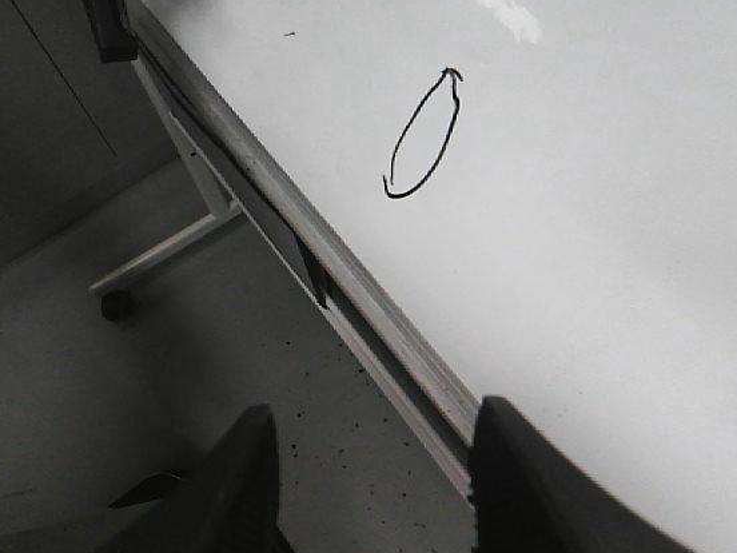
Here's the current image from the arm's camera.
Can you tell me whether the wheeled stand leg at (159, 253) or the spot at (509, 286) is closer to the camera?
spot at (509, 286)
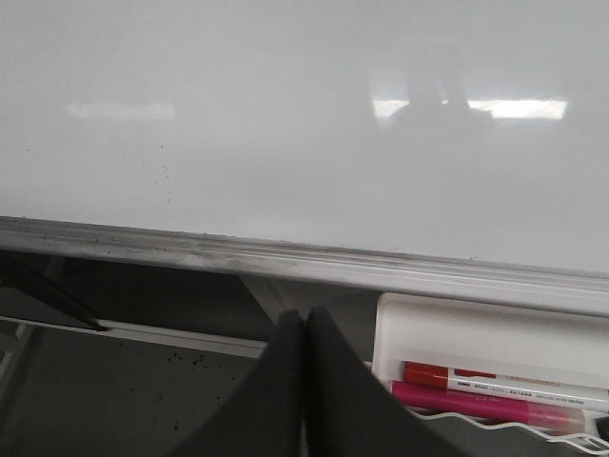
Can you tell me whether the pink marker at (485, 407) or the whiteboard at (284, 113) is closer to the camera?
whiteboard
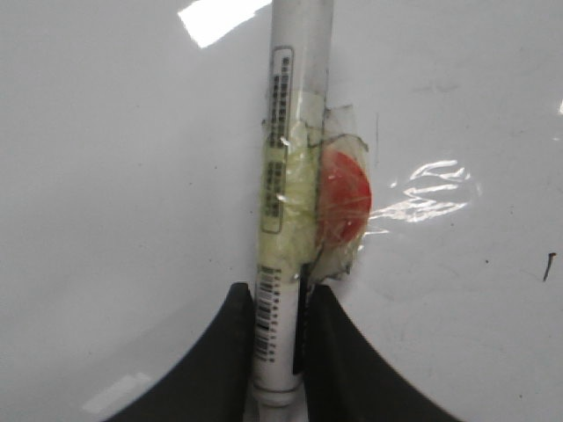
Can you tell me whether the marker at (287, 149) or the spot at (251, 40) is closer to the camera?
marker at (287, 149)
